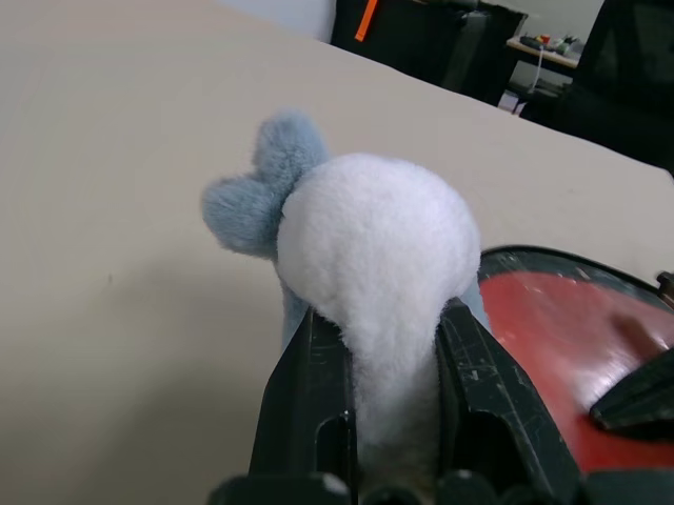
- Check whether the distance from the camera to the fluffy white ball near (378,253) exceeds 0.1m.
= No.
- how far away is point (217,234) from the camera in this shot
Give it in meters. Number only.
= 0.102
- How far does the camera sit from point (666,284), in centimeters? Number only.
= 24.5
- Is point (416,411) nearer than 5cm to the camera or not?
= No.
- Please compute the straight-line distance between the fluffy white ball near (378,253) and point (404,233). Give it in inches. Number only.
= 0.2
